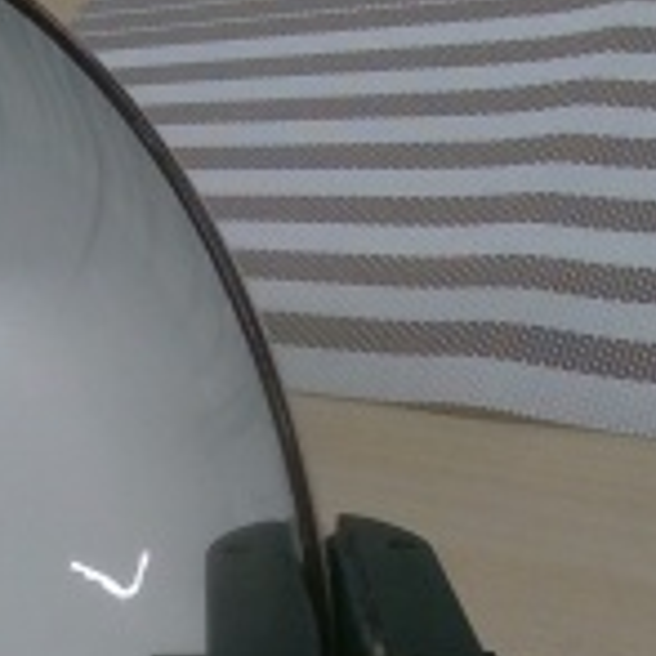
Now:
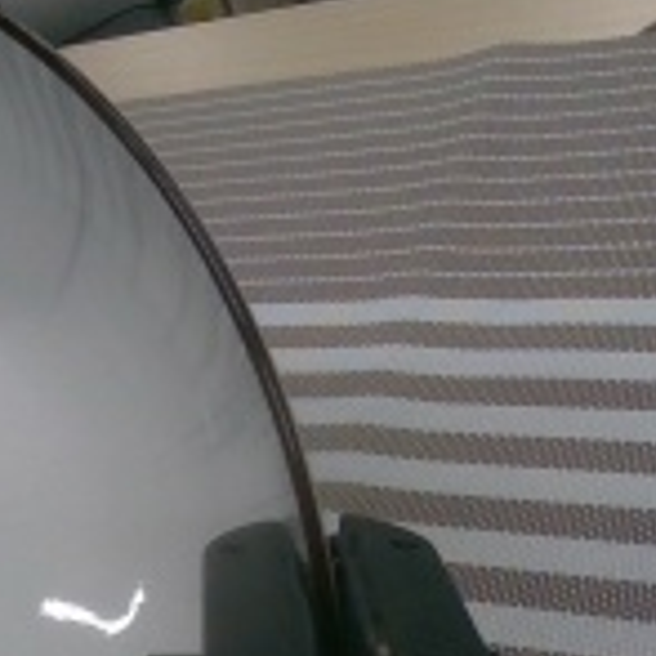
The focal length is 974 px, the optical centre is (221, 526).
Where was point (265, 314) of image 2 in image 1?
[444, 33]
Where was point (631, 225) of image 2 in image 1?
out of view
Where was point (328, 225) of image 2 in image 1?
out of view
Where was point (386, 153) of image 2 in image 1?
out of view
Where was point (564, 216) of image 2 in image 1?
out of view
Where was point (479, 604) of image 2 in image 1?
out of view
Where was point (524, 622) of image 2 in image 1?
out of view
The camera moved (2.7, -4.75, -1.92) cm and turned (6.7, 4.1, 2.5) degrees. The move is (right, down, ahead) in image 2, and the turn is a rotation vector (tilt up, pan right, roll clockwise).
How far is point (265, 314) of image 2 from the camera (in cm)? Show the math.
In image 1: (444, 33)
Lens distortion: small
With the camera's turn undone = (444, 33) rotated by (-6.7, -4.1, -2.5) degrees = (345, 167)
Parallax in y = 167 - 314 = -147 px
Pixels from centre = 167 - 526 = -359 px
Depth = (focal length · move down - pixels from centre · move ahead) / parallax = (974 · (-4.75) - (-359) · (-1.92)) / (-147) = (-4626.5 - 689.28) / (-147) = -5315.78 / (-147) = 36.2 cm
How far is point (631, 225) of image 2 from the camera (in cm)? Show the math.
In image 1: out of view, so can't triangulate
Depth ≈ 31.7 cm
